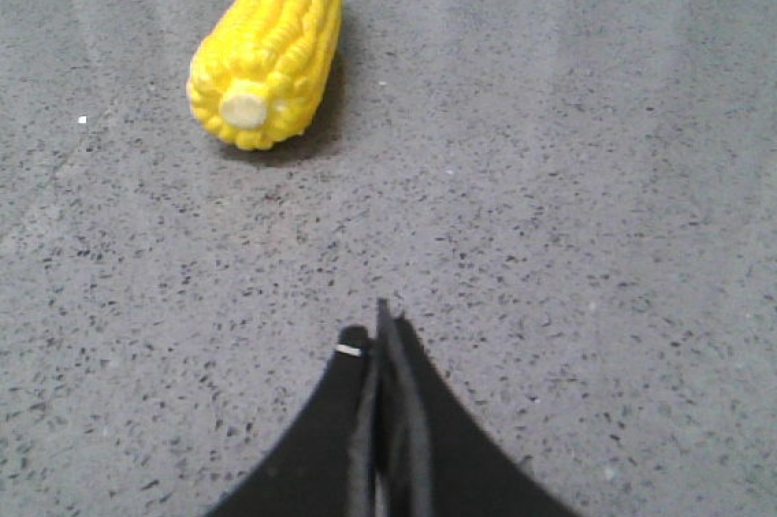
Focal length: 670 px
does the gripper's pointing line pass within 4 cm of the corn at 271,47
no
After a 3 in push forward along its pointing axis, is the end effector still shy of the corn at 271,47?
yes
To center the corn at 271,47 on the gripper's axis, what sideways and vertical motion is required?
left 3.8 cm, then up 3.5 cm
